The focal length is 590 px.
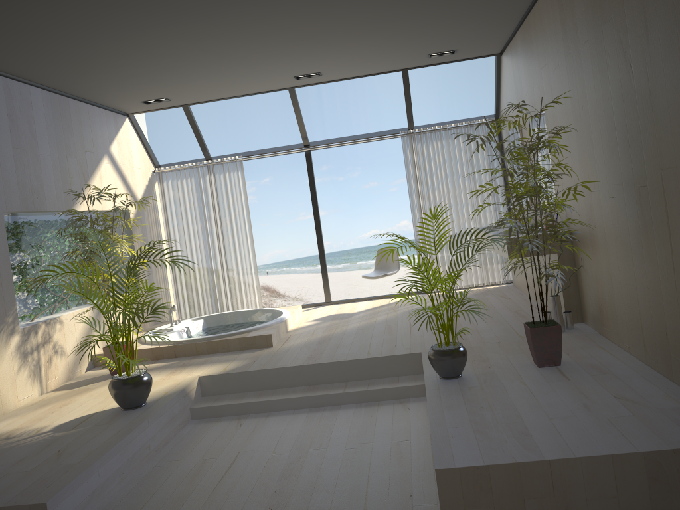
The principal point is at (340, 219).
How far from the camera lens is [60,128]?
578 centimetres

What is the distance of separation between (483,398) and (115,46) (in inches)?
151

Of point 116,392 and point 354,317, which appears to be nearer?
point 116,392

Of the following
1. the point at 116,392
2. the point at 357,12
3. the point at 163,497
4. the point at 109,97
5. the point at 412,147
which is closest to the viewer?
the point at 163,497

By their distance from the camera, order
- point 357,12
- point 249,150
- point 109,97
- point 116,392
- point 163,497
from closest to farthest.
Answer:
point 163,497, point 116,392, point 357,12, point 109,97, point 249,150

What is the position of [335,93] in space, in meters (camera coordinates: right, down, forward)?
(-0.15, -3.84, 17.94)

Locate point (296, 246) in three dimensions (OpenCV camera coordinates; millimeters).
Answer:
(-1322, 800, 17871)

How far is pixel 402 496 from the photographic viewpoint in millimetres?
2916

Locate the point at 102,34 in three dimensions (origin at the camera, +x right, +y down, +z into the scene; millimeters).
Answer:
(-1797, -1400, 4451)

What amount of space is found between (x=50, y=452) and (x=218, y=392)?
152cm

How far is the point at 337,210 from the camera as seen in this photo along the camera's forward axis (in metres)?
18.0

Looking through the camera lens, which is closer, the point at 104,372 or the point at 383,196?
the point at 104,372

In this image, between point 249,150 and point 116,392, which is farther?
point 249,150

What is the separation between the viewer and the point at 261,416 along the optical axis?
4.42 meters

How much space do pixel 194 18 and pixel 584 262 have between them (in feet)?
11.6

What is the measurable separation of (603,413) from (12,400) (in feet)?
13.9

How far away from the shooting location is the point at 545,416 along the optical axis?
300 centimetres

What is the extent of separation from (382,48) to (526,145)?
275 centimetres

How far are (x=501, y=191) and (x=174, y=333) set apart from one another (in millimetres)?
4252

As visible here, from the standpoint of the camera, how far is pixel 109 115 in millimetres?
6826

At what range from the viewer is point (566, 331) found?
4680 millimetres

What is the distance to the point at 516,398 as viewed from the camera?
3322 millimetres

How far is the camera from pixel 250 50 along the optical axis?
17.6ft
